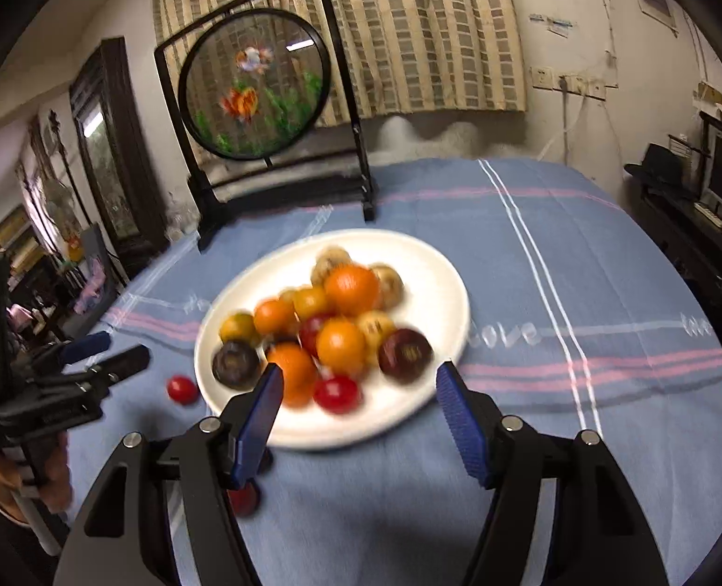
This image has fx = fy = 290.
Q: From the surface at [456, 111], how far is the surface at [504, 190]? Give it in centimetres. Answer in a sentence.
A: distance from the surface at [456, 111] to the surface at [504, 190] is roughly 67.9 centimeters
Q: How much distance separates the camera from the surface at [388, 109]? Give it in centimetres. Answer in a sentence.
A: The surface at [388, 109] is at a depth of 89.0 centimeters.
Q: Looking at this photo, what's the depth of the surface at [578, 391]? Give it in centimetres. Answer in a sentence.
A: The surface at [578, 391] sits 15.9 centimeters from the camera.
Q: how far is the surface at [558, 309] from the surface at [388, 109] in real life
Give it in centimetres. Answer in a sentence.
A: From the surface at [388, 109] to the surface at [558, 309] it is 96.0 centimeters.
